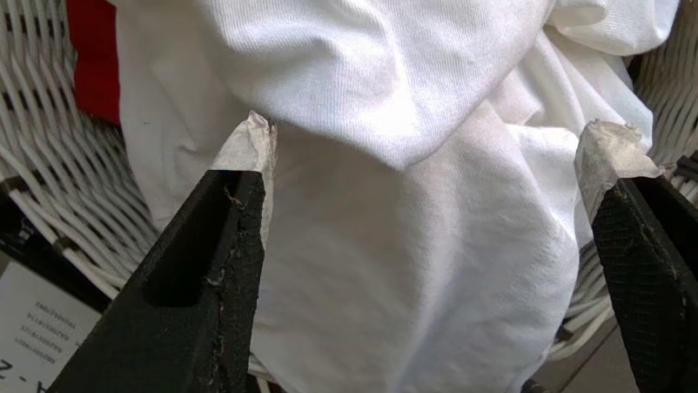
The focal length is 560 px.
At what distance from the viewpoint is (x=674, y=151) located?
26.5 centimetres

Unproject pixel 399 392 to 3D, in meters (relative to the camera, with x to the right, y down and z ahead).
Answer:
(0.023, 0.087, 0.261)

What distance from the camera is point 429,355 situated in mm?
245

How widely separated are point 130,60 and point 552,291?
0.631 ft

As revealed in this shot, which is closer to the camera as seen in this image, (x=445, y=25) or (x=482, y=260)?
(x=445, y=25)

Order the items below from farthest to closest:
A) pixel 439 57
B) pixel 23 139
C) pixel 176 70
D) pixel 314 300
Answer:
pixel 23 139, pixel 314 300, pixel 176 70, pixel 439 57

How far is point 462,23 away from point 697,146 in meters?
0.168

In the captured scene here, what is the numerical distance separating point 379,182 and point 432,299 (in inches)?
2.20

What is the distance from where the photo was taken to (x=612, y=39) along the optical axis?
218 mm

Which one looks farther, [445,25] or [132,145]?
[132,145]

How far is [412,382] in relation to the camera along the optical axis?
0.257 meters

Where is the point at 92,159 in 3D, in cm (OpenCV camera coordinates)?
(-14.2, -2.1, 32.6)

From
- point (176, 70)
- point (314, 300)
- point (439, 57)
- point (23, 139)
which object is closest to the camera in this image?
point (439, 57)

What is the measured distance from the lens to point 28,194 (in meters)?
0.288

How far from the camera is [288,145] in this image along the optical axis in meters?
0.195

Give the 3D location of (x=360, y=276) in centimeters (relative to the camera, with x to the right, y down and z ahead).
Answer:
(0.5, 3.0, 21.8)

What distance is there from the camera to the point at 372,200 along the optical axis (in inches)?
7.77

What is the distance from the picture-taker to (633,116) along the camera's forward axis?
0.773ft

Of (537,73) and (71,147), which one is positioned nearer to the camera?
(537,73)

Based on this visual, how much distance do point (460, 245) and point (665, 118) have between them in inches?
5.79

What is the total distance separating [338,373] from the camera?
250mm

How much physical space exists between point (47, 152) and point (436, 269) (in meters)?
0.214
